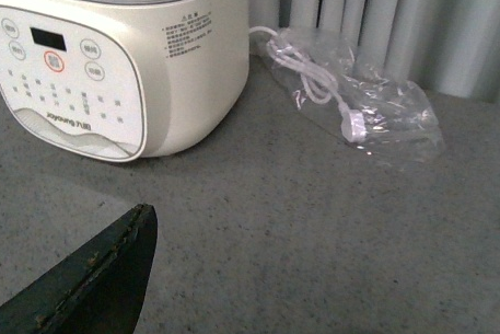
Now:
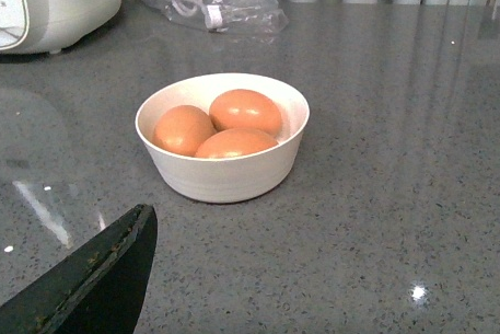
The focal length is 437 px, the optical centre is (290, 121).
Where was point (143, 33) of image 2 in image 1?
[267, 131]
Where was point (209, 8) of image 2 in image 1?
[351, 113]
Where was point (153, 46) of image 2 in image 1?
[279, 162]
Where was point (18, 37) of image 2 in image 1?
[130, 154]
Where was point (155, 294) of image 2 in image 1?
out of view
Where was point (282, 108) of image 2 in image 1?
out of view
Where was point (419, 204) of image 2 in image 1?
out of view
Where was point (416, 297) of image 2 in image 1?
out of view
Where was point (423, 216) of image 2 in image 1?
out of view
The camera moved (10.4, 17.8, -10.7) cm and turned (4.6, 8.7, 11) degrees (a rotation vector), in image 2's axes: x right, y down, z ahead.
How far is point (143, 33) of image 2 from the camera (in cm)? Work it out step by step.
Match in image 1: (267, 131)
Lens distortion: small
With the camera's turn undone = (267, 131) rotated by (-4.6, -8.7, -11) degrees = (205, 177)
Parallax in y = 177 - 33 = 144 px
Pixels from centre = 177 - 121 = 56 px
Depth = (focal length × move down - pixels from centre × move ahead) / parallax = (437 × 17.8 - 56 × (-10.7)) / 144 = (7778.6 - (-599.2)) / 144 = 8377.8 / 144 = 58.2 cm
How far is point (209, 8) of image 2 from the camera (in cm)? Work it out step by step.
Match in image 1: (351, 113)
Lens distortion: small
With the camera's turn undone = (351, 113) rotated by (-4.6, -8.7, -11) degrees = (285, 143)
Parallax in y = 143 - 8 = 135 px
Pixels from centre = 143 - 121 = 22 px
Depth = (focal length × move down - pixels from centre × move ahead) / parallax = (437 × 17.8 - 22 × (-10.7)) / 135 = (7778.6 - (-235.4)) / 135 = 8014 / 135 = 59.4 cm
